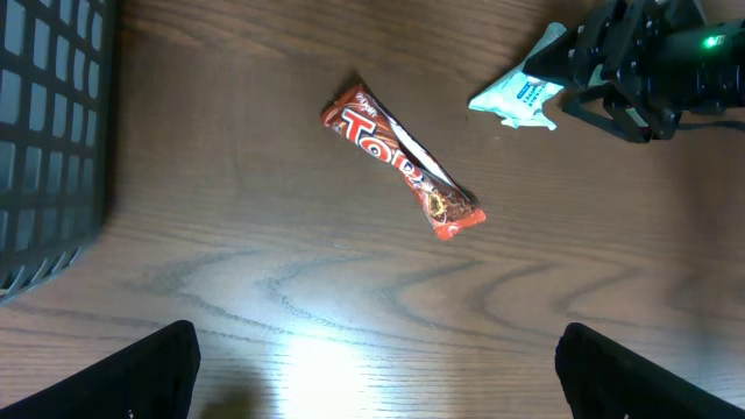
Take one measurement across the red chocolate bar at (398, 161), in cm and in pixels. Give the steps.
Actual size ≈ 16.6 cm
Edge pixels: (339, 99), (461, 228)
Size in pixels = sqrt((461 - 339)^2 + (228 - 99)^2) = 178 px
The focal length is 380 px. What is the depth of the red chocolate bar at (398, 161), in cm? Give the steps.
Distance = focal length * actual size / size in pixels = 380 * 16.6 / 178 = 35.4 cm
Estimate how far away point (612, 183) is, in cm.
41.2
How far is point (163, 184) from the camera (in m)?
0.337
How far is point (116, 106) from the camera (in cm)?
33.0
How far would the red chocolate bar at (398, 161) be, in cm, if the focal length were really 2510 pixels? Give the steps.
Distance = focal length * actual size / size in pixels = 2510 * 16.6 / 178 = 234.1 cm
